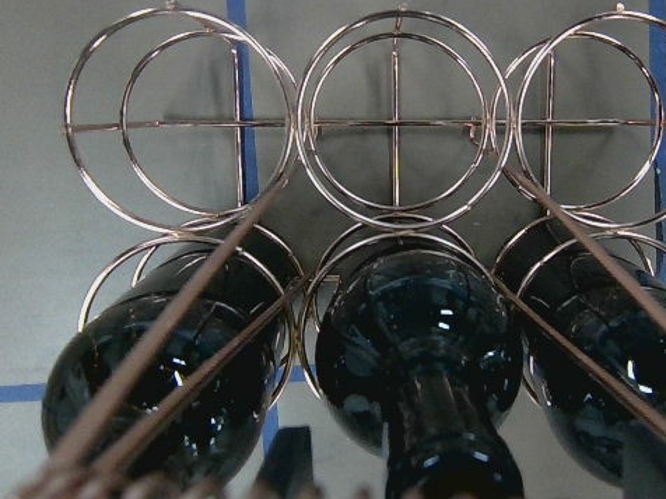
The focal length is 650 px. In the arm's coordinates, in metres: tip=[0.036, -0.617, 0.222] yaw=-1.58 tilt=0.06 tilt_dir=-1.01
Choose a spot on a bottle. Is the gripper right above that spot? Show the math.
Bottle: at (210, 440)
Where the gripper would land: (466, 449)
Gap right in the image: about -0.075 m
Gap up in the image: about -0.014 m
Image right, in the arm's axes = (cos(yaw), sin(yaw)) = (cos(-1.58), sin(-1.58)) = (-0.009, -1.000)
Image up, in the arm's axes = (-sin(yaw), cos(yaw)) = (1.000, -0.009)
Move = gap right * image right + gap up * image up = -0.075 * (-0.009, -1.000) + (-0.014) * (1.000, -0.009) = (-0.013, 0.075) m
New position = tip + move = (0.036, -0.617) + (-0.013, 0.075) = (0.023, -0.542) m
Length of the move = sqrt((-0.013)^2 + 0.075^2) = 0.076 m
Lined up (within 0.02 m)? 0.076 >= 0.02, so no
